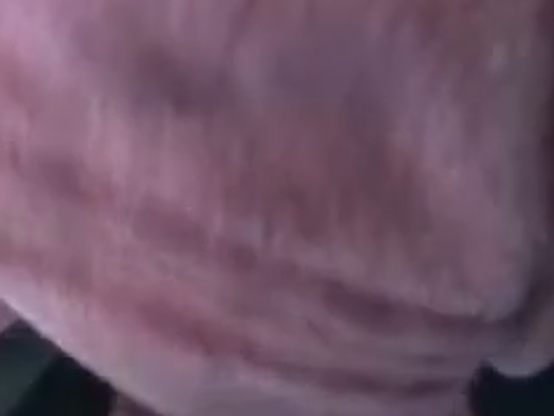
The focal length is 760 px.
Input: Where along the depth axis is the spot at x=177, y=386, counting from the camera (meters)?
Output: 0.083
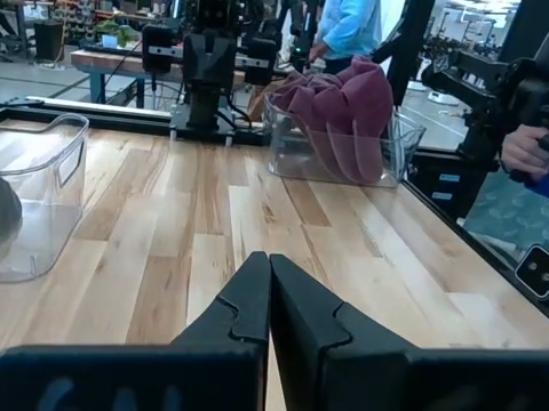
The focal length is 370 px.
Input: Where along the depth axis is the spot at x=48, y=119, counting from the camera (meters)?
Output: 0.671
